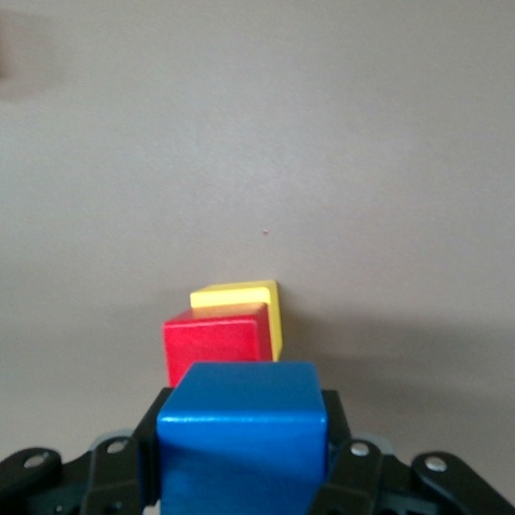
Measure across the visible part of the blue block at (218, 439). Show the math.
Physical size ≈ 5.1 cm
Edges: (159, 439), (326, 439)
Size in pixels = 326 - 159 = 167 px
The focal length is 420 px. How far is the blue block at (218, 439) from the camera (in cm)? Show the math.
Distance from the camera = focal length * physical size / size in pixels = 420 * 5.1 / 167 = 12.8 cm
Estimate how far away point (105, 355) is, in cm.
31.9
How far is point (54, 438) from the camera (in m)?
0.327
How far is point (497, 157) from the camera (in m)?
0.284
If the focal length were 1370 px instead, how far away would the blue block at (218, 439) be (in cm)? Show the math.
Distance from the camera = focal length * physical size / size in pixels = 1370 * 5.1 / 167 = 41.8 cm
